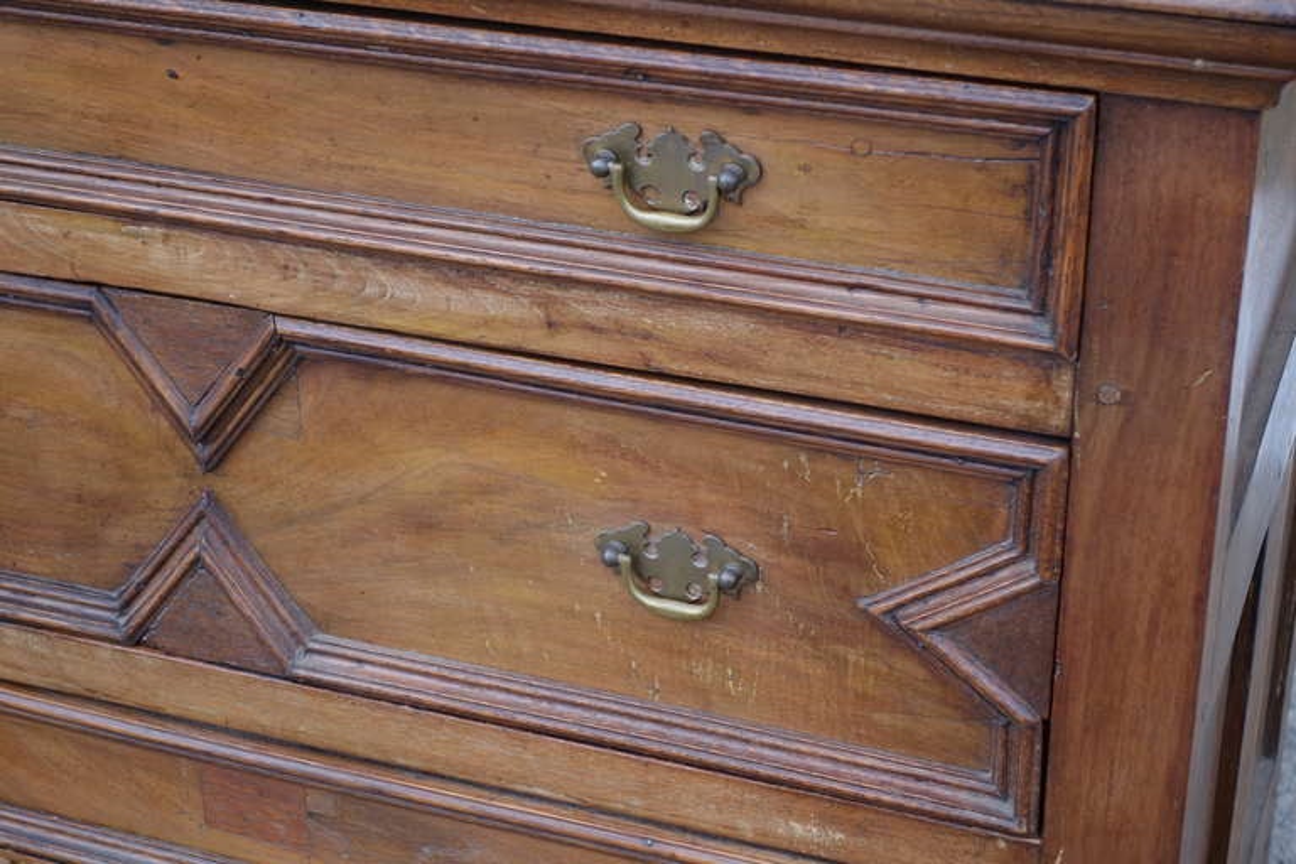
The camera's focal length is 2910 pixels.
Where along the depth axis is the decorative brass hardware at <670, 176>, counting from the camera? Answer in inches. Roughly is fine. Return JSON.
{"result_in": 63}
